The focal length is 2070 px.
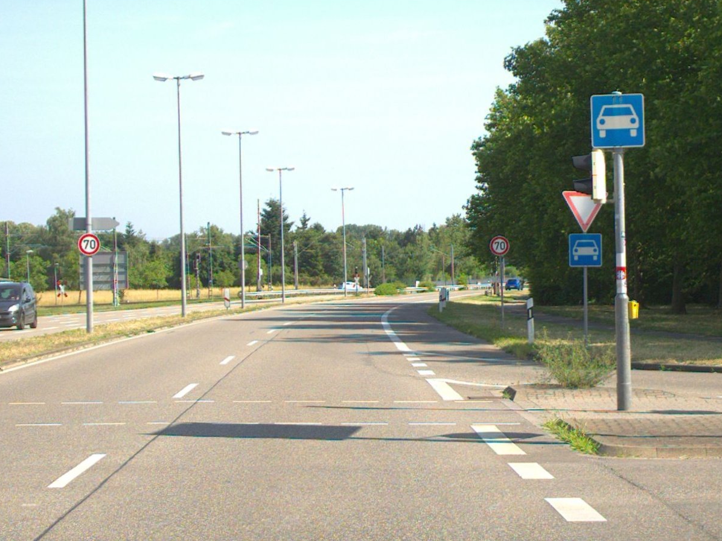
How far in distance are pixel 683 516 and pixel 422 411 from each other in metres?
10.9

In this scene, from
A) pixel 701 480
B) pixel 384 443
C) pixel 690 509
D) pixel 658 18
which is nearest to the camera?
pixel 690 509

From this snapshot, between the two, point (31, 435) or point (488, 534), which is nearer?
point (488, 534)

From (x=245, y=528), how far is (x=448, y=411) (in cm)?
1165

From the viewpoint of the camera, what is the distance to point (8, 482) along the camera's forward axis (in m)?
15.6

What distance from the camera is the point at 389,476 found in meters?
16.0

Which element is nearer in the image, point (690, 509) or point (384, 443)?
point (690, 509)

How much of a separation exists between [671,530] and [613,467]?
14.8 feet

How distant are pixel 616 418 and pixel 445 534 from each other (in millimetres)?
9129

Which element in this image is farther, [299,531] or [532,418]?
[532,418]

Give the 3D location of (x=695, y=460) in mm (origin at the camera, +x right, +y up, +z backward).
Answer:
(2818, -1590, -17395)

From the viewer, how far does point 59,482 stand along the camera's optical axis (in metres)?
15.5

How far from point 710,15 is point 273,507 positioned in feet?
143

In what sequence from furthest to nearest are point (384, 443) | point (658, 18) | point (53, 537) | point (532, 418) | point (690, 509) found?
point (658, 18) > point (532, 418) > point (384, 443) > point (690, 509) > point (53, 537)

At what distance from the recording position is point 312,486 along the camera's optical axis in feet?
49.9

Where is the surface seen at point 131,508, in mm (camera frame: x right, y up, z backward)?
(-1517, -1567, -13656)

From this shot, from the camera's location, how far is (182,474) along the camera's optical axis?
16174mm

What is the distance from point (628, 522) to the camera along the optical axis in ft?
42.0

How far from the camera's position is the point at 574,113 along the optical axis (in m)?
77.0

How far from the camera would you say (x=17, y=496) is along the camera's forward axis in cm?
1443

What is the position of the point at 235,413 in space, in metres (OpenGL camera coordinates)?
(-1.43, -1.62, -23.49)

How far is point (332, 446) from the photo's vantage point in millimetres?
18971

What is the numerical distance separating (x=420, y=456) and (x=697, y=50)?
47.9 meters
